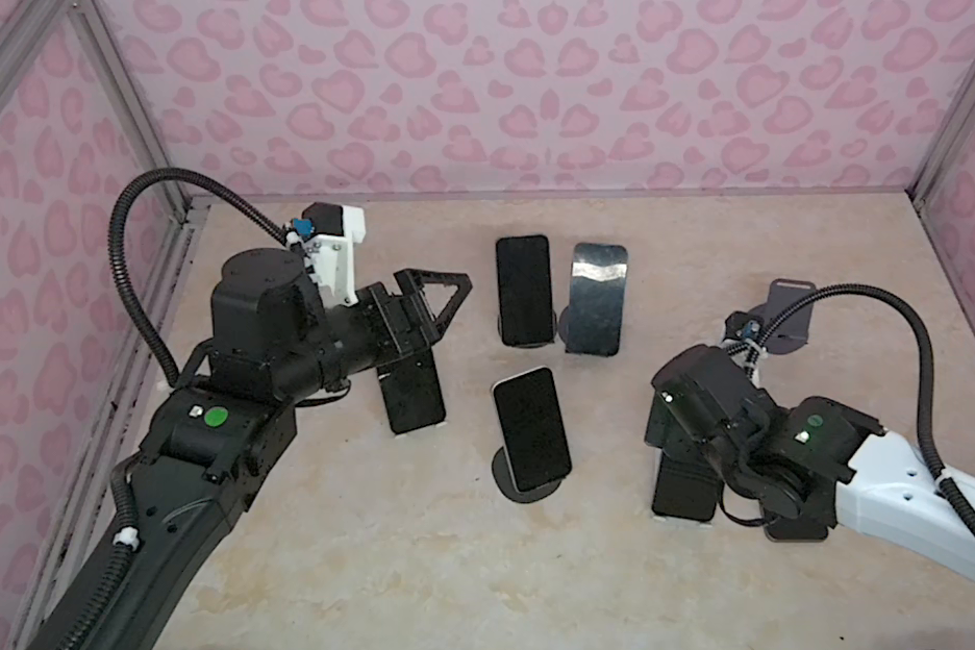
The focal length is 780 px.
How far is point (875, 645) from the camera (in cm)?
82.1
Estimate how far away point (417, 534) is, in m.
0.890
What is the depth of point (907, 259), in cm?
115.8
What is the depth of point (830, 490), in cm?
54.1
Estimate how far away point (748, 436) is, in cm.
60.6
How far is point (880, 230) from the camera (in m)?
1.199
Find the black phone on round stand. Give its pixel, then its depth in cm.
(528, 406), 83.7 cm
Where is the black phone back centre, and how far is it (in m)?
(524, 267), 0.995 m
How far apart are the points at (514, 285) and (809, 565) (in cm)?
47.0
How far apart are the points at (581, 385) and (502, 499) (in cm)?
18.7
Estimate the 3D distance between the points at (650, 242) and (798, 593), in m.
0.518
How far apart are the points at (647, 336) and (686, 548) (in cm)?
28.7
